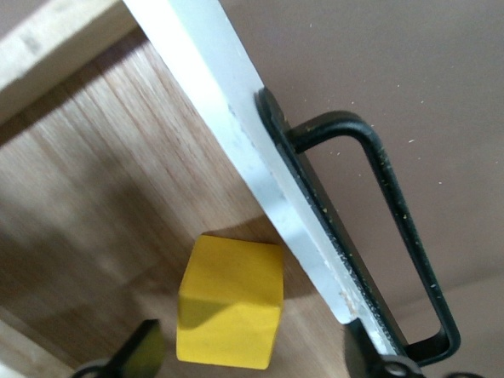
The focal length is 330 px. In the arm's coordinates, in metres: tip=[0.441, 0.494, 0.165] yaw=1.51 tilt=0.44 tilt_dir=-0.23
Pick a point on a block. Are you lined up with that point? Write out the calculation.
Block: at (231, 289)
Where the gripper would land: (252, 325)
Error right in the image ≈ -0.010 m
Error up in the image ≈ 0.020 m
Image right, in the arm's axes = (cos(yaw), sin(yaw)) = (cos(1.51), sin(1.51)) = (0.061, 0.998)
Image up, in the arm's axes = (-sin(yaw), cos(yaw)) = (-0.998, 0.061)
Move = error right × image right + error up × image up = -0.010 × (0.061, 0.998) + 0.020 × (-0.998, 0.061) = (-0.021, -0.009) m
Target = tip + move = (0.441, 0.494) + (-0.021, -0.009) = (0.420, 0.485) m
Length of the move = √((-0.021)² + (-0.009)²) = 0.023 m
Lined up (within 0.02 m)? 0.023 ≥ 0.02, so no
